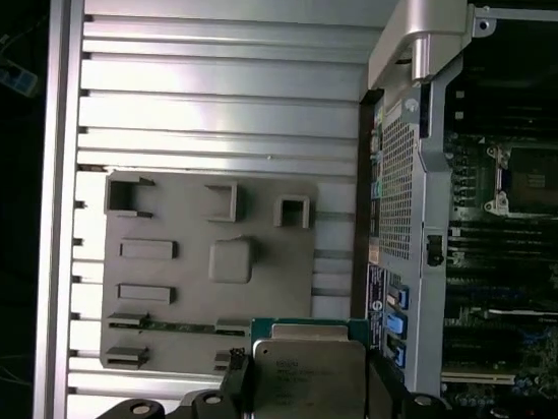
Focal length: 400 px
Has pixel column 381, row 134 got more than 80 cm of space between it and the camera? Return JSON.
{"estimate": false}

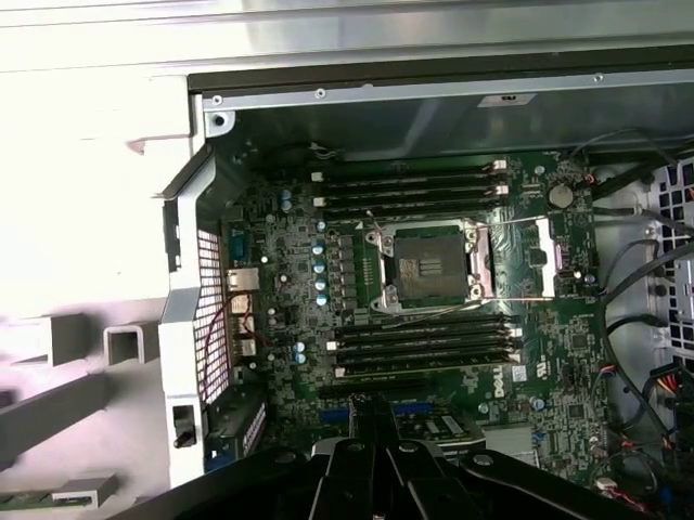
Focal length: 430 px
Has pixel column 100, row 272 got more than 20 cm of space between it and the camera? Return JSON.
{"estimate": true}

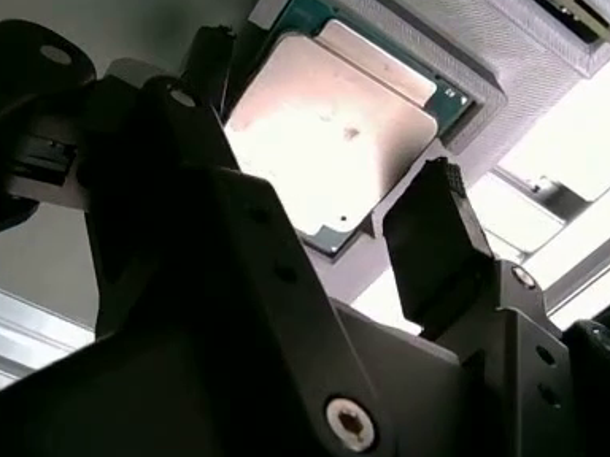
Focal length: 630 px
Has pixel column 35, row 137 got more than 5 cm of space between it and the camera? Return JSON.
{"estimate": true}

